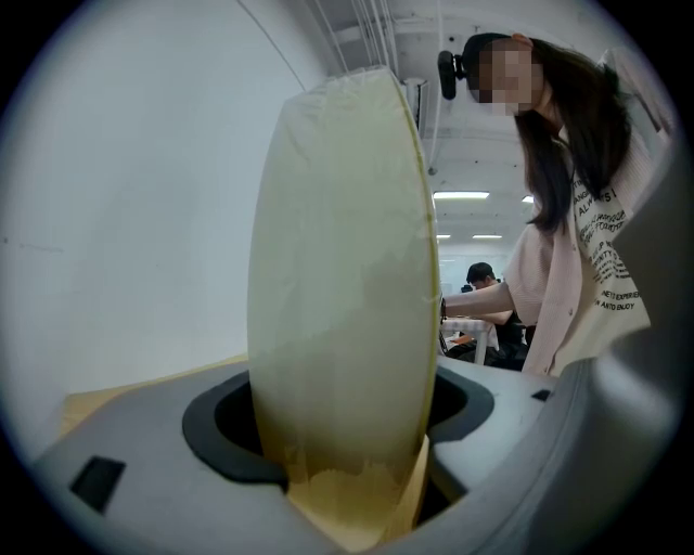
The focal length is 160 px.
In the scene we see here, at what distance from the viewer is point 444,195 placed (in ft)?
9.216

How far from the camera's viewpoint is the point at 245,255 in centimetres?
49.2

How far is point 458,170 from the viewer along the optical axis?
9.386 ft

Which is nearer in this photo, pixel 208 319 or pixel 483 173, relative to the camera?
pixel 208 319

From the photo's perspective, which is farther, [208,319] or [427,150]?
[427,150]

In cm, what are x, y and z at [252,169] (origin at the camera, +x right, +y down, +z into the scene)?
(-33.0, -37.4, 46.3)

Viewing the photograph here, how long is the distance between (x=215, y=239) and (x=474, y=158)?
4.333 metres

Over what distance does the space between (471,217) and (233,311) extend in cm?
644.1

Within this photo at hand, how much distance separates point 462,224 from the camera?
15.495ft

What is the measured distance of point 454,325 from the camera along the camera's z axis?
0.867 metres

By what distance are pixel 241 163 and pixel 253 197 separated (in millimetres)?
124

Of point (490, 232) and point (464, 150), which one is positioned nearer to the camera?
point (464, 150)

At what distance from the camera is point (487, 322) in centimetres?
79.3

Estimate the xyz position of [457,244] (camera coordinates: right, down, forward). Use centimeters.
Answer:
(378.6, -111.4, 497.4)

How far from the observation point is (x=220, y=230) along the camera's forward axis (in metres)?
0.391

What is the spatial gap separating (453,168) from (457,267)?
3400mm

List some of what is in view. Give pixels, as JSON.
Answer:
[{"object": "box", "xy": [342, 272]}]

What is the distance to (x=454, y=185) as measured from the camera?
10.732ft
